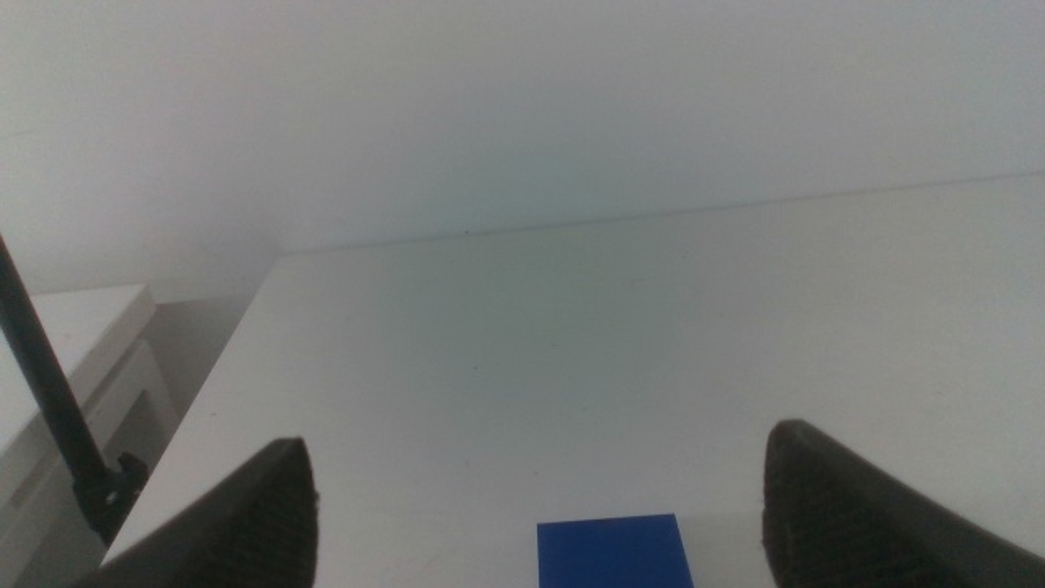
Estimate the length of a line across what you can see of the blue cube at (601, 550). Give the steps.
Physical size ≈ 5.0 cm
Opposite edges: (538, 550), (683, 550)
Size in pixels = 683 − 538 = 145 px
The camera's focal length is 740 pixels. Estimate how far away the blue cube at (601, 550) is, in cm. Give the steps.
Depth = focal length × physical size ÷ size in pixels = 740 × 5.0 ÷ 145 = 25.5 cm
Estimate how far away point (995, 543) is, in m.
0.080
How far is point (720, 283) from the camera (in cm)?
51.7
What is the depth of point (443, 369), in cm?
46.1
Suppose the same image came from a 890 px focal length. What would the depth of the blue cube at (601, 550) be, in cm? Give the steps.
Depth = focal length × physical size ÷ size in pixels = 890 × 5.0 ÷ 145 = 30.7 cm
